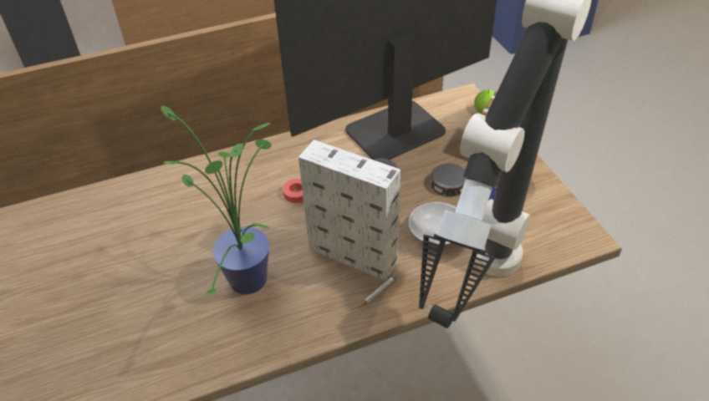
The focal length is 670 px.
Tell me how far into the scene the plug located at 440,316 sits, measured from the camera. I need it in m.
approximately 1.12 meters
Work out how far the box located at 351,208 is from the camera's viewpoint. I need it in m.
approximately 1.27 meters
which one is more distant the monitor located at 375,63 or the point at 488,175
the monitor located at 375,63
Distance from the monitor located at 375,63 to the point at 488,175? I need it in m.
approximately 0.53 meters
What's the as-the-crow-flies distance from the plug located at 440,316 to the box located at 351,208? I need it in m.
approximately 0.28 meters
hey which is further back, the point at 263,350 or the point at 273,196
the point at 273,196
